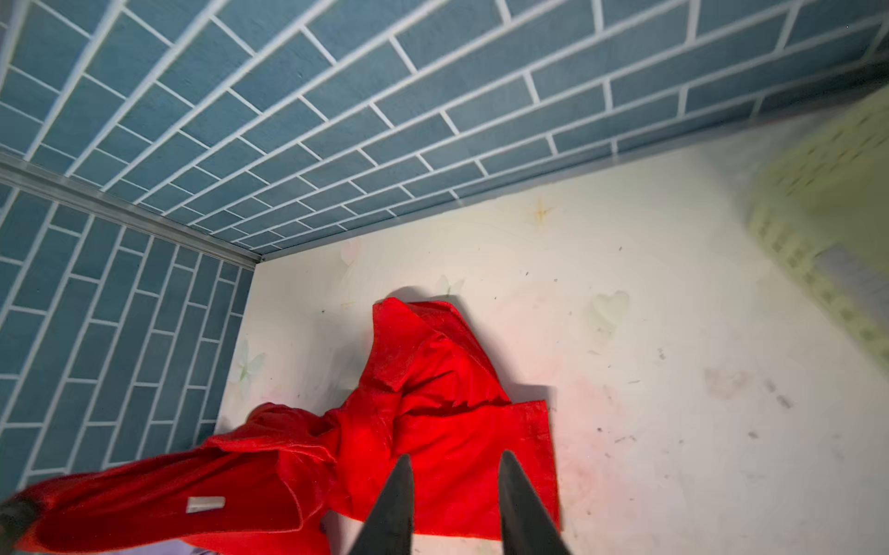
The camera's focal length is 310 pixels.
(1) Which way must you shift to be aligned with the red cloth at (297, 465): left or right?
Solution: Easy: left.
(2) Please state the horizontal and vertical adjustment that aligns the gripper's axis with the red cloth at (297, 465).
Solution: Go 0.157 meters to the left and 0.213 meters down.
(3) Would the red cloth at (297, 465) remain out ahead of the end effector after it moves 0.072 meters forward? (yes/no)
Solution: Yes
